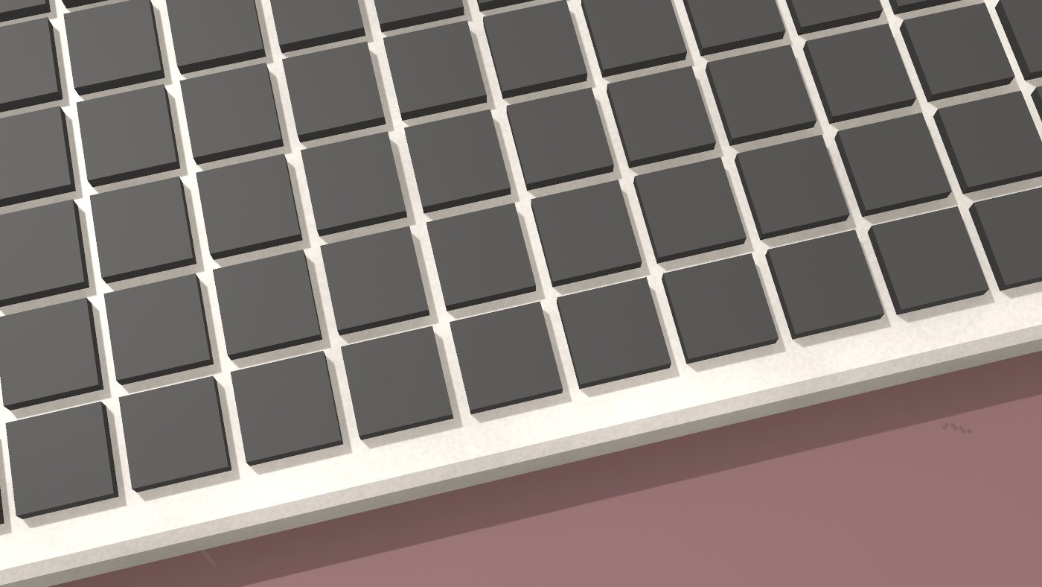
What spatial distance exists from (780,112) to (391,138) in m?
0.071

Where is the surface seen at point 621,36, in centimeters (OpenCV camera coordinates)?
(1.9, -4.8, 24.9)

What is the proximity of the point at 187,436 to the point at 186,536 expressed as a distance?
1.7 cm

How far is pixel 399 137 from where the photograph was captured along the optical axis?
0.245 metres

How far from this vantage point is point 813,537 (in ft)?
0.769

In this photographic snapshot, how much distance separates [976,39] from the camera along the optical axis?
0.248 metres

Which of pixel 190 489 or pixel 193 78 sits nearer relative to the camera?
pixel 190 489

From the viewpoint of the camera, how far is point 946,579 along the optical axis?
0.232 m

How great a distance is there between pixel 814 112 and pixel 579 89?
43 mm

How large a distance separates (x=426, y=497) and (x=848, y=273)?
0.274 feet

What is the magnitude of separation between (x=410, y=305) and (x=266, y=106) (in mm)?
47

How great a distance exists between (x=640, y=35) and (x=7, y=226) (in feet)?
0.390

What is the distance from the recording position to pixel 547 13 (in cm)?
25.0

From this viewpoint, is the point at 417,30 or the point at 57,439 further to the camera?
the point at 417,30

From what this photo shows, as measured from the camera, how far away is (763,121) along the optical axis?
0.243m

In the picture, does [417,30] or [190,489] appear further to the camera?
[417,30]

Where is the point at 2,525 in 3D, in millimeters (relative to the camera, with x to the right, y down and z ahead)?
(-86, 38, 221)

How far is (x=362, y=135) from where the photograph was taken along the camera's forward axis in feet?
0.804

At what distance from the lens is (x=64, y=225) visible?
0.775 feet

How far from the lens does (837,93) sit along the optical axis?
0.245 m

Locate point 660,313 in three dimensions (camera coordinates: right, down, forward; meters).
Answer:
(0.024, 0.003, 0.234)
